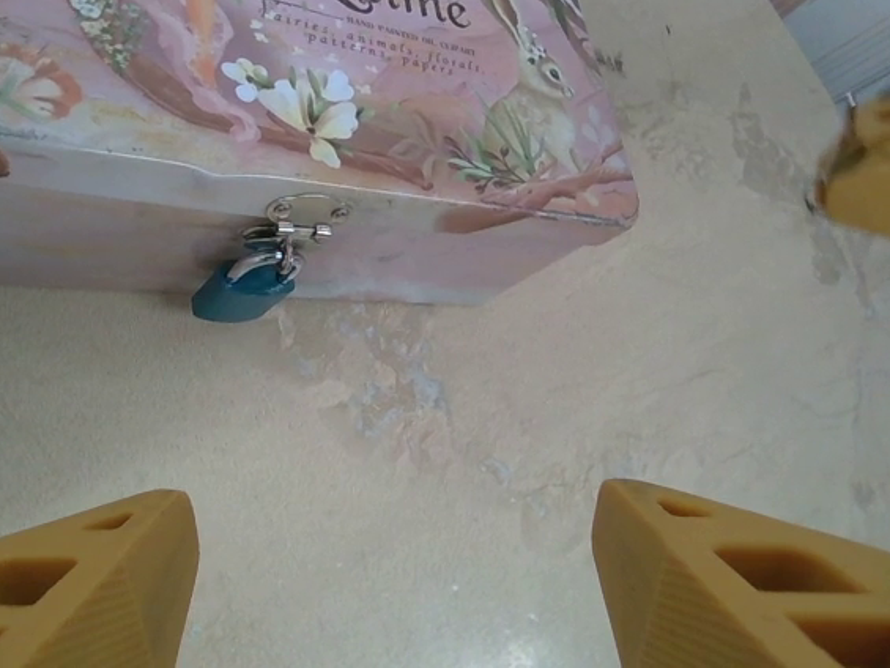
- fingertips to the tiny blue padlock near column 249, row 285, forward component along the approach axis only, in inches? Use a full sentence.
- The gripper's remaining advance to be level with the tiny blue padlock near column 249, row 285 is 3.8 inches.
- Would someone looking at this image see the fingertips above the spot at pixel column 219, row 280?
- No.
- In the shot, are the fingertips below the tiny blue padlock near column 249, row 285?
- Yes.
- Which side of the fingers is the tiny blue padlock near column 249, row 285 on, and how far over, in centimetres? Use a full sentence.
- The sideways correction needed to align the end effector with the tiny blue padlock near column 249, row 285 is 4.2 centimetres to the left.
